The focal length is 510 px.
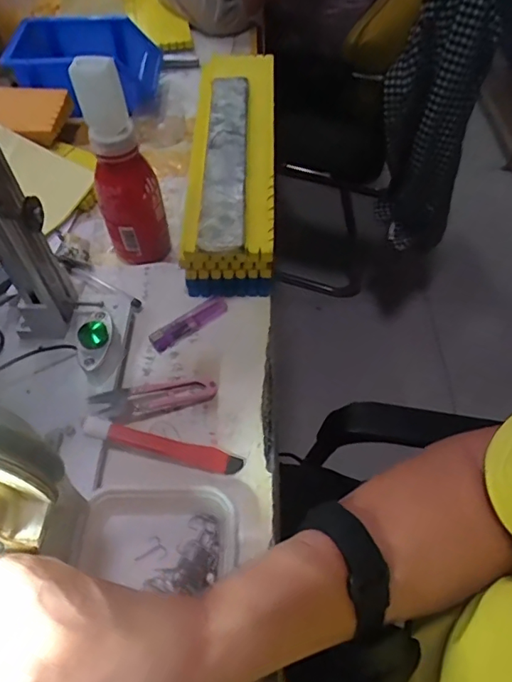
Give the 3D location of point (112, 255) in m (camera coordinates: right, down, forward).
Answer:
(-0.152, -0.091, 0.536)

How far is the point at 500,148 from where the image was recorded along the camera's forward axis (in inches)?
66.65

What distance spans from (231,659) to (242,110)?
0.526 m

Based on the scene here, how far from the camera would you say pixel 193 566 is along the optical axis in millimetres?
351

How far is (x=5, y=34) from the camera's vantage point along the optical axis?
0.686 metres

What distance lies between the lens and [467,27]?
33.83 inches

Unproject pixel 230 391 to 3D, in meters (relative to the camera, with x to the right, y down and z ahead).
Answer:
(-0.022, 0.045, 0.445)

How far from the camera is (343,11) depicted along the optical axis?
0.866 meters

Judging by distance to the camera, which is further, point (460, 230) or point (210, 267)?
point (460, 230)

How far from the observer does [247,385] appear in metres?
0.447

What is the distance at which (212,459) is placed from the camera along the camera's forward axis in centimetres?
39.4

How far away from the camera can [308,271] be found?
147.4 cm

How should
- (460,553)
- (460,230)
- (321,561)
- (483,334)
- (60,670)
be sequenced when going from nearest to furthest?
(60,670) < (321,561) < (460,553) < (460,230) < (483,334)

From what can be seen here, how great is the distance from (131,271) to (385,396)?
117.9 cm

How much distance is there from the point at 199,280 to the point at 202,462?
181 mm

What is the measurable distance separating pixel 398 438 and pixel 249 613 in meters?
0.335

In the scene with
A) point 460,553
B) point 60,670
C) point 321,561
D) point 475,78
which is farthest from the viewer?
point 475,78

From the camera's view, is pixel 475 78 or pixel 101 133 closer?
pixel 101 133

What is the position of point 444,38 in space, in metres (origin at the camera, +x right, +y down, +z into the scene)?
(0.325, -0.521, 0.872)

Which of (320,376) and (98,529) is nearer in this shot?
(98,529)

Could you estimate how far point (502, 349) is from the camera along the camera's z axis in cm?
171.2

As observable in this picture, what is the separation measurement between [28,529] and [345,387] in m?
1.391

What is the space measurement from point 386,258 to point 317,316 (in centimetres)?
29.4
